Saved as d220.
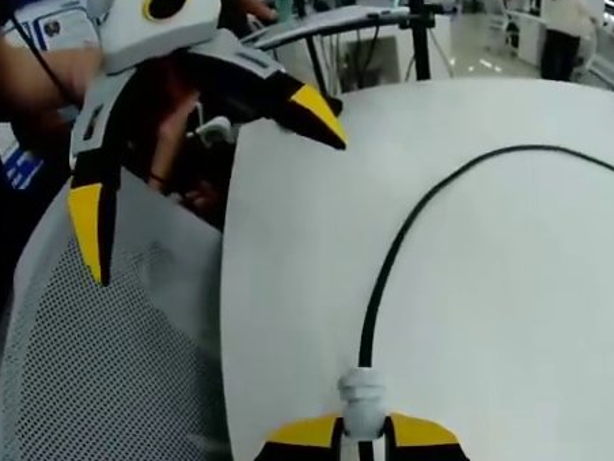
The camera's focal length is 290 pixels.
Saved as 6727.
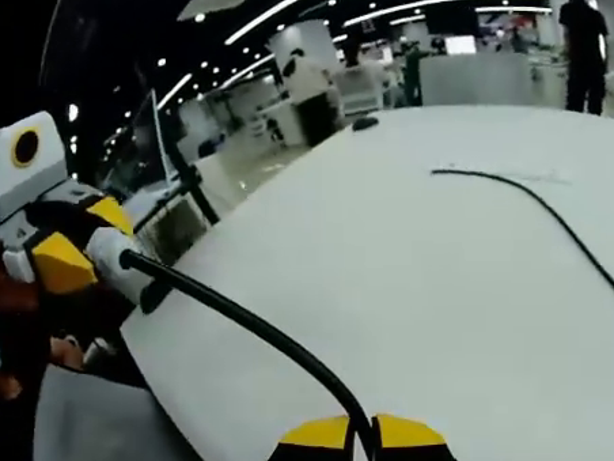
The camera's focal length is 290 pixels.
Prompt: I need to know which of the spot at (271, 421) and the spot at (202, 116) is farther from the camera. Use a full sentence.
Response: Out of the spot at (271, 421) and the spot at (202, 116), the one further from the camera is the spot at (202, 116).

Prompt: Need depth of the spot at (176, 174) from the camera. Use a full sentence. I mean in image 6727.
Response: The image puts the spot at (176, 174) at a depth of 786 mm.

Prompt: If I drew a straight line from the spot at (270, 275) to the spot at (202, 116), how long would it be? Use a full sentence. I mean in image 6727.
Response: The distance from the spot at (270, 275) to the spot at (202, 116) is 5884 mm.

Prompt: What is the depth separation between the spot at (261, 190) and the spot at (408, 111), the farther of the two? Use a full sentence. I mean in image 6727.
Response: Depth-wise, the spot at (408, 111) exceeds the spot at (261, 190) by 213 mm.

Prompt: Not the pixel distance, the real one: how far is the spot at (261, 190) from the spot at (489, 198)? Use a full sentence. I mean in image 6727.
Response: The direct distance between the spot at (261, 190) and the spot at (489, 198) works out to 577 mm.

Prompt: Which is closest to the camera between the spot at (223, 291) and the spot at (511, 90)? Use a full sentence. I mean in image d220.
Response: When the spot at (223, 291) and the spot at (511, 90) are compared by distance to the camera, the closer is the spot at (223, 291).

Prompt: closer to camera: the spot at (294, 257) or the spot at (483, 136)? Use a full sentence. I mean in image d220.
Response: From the camera's viewpoint, the closer of the spot at (294, 257) and the spot at (483, 136) is the spot at (294, 257).

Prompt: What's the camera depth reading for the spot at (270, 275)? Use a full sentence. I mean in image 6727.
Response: The distance from the camera to the spot at (270, 275) is 428 mm.

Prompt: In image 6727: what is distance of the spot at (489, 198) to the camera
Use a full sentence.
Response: Along the camera's viewing axis, the spot at (489, 198) is 375 mm out.

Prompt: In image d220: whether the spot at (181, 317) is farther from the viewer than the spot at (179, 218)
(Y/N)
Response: N

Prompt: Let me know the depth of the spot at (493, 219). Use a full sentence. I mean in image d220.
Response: Along the camera's viewing axis, the spot at (493, 219) is 216 mm out.

